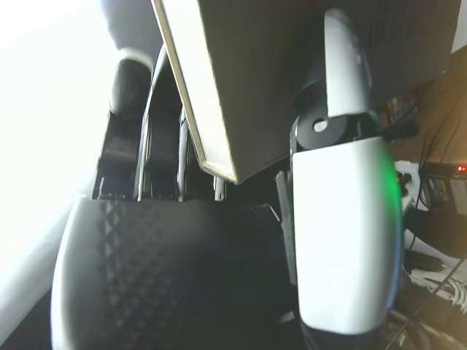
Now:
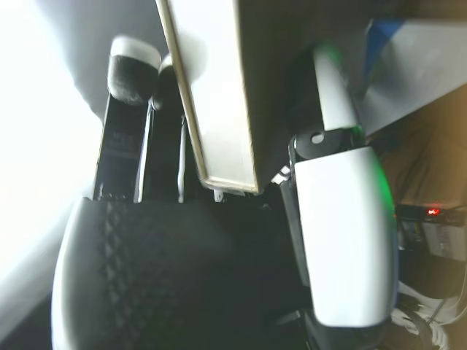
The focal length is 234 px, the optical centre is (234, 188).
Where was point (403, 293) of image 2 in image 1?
[426, 254]
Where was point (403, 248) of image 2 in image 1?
[427, 209]
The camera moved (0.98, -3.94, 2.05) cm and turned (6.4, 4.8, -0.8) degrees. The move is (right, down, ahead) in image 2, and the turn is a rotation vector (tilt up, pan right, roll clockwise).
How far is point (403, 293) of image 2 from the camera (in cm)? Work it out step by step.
In image 1: (426, 254)
Lens distortion: too large to triangulate
Depth by eye ≈ 77.8 cm
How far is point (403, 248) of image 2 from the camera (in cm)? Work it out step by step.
In image 1: (427, 209)
Lens distortion: too large to triangulate
Depth by eye ≈ 74.2 cm
